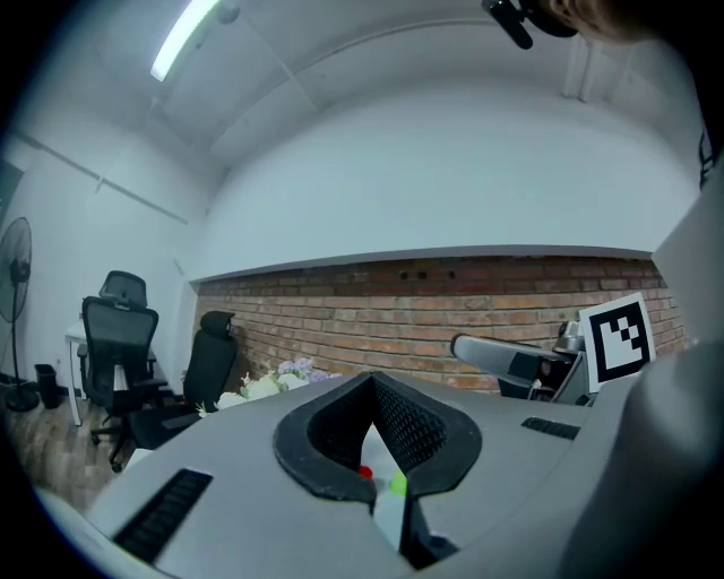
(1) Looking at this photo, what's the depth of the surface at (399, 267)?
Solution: 727 millimeters.
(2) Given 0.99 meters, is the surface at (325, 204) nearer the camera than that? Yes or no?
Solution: Yes.
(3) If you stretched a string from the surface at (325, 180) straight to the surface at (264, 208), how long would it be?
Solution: 517 millimeters.
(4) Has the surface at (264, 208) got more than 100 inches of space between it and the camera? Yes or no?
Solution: No.
